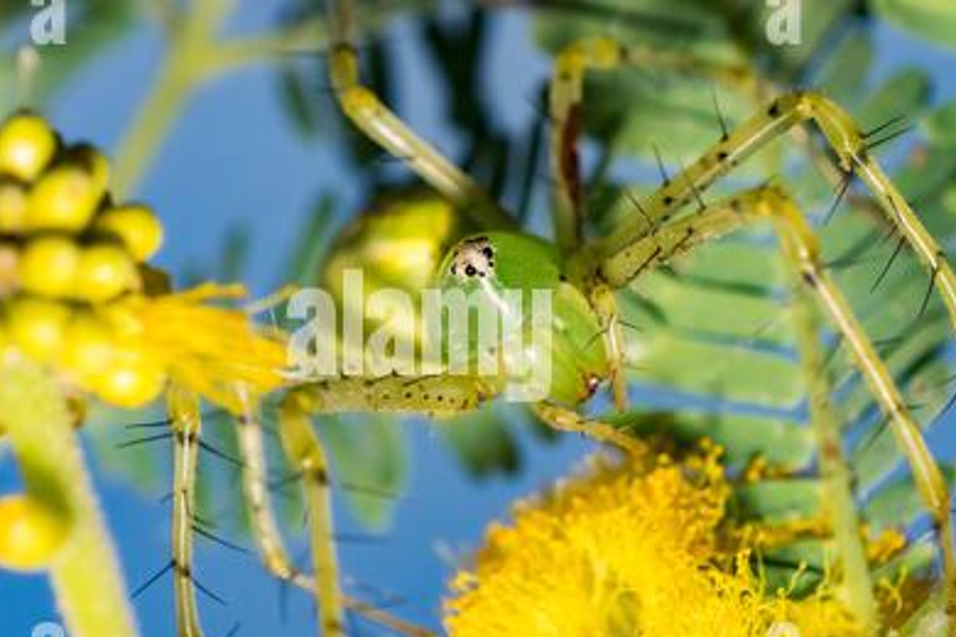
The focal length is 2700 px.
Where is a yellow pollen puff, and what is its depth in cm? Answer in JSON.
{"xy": [633, 589], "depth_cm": 8.1}
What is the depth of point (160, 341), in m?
0.064
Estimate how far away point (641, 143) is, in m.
0.091
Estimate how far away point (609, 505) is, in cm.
8.3
